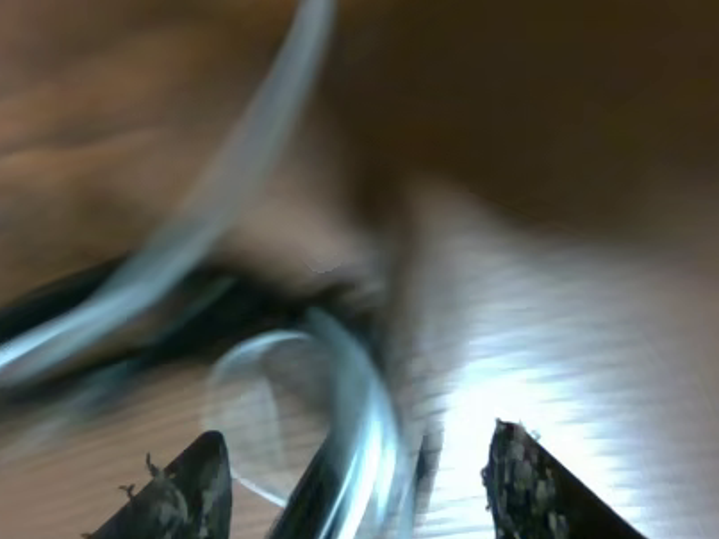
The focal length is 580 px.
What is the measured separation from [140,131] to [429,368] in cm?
9.4

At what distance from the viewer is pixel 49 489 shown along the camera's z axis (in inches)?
7.46

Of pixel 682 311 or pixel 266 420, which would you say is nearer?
pixel 682 311

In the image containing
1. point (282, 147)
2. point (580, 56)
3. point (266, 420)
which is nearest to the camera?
point (580, 56)

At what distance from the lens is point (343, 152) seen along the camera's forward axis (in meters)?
0.135

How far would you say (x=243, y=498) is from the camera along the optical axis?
16.9 centimetres

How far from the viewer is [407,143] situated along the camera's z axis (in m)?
0.131

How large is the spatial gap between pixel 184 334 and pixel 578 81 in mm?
116

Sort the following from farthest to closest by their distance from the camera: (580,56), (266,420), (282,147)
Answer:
(266,420), (282,147), (580,56)

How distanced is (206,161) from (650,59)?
0.331ft

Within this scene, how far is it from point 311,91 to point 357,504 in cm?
10.8

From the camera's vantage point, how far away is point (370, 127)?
132 millimetres

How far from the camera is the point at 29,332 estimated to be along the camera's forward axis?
0.569 feet

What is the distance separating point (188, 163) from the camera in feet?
0.477

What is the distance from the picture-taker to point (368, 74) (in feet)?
0.423

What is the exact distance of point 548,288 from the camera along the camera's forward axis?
0.132m

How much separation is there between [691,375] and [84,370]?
16.2 cm

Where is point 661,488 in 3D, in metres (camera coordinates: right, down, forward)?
(0.072, 0.052, 0.137)

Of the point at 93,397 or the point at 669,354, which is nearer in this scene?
the point at 669,354

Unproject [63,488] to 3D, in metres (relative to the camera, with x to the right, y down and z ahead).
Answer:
(-0.098, 0.073, 0.188)

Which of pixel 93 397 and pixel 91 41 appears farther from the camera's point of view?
pixel 93 397

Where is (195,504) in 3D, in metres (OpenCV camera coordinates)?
(-0.025, 0.035, 0.085)

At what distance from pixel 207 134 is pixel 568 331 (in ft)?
0.321
